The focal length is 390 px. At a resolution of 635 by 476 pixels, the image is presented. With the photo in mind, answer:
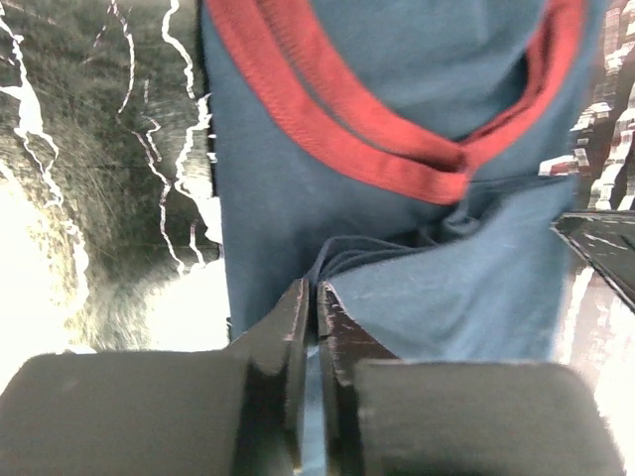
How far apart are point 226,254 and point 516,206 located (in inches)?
6.46

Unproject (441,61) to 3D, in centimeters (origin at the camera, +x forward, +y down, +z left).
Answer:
(18.5, -8.7, -5.9)

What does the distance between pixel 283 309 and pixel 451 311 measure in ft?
0.451

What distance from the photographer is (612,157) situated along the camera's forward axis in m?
0.303

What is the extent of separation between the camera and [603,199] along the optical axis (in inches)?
12.37

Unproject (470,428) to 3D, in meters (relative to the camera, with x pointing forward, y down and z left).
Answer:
(0.031, 0.015, -0.012)

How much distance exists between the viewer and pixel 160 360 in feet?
0.113

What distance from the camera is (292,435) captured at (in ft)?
0.201

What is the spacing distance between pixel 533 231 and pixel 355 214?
0.131m

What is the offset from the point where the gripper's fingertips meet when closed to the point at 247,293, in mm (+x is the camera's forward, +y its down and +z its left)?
(27, 4, 31)

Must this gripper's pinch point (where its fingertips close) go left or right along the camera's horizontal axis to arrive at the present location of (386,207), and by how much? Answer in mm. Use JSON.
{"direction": "right", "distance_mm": 35}

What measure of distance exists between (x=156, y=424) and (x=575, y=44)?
27.6 cm

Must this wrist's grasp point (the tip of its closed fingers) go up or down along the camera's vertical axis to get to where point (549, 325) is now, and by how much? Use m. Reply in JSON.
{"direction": "down", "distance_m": 0.043}

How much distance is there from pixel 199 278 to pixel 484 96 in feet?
0.563

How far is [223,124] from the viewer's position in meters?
0.152

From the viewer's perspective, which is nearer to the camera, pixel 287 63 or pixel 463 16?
pixel 287 63

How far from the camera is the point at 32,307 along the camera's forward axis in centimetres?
14.0

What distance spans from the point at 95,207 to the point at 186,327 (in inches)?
2.49

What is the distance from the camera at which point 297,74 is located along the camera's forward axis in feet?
0.492

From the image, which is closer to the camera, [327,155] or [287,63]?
[287,63]

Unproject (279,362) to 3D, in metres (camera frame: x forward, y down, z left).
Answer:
(0.072, 0.023, 0.007)

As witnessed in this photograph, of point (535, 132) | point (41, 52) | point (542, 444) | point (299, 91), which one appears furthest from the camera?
point (535, 132)

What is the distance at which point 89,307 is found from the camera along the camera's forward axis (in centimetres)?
15.0

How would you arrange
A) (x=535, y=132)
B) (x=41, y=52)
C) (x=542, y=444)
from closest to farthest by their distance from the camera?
(x=542, y=444) < (x=41, y=52) < (x=535, y=132)

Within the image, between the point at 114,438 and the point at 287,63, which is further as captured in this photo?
the point at 287,63

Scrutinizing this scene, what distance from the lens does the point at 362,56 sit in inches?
6.68

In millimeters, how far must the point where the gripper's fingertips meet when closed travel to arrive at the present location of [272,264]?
33
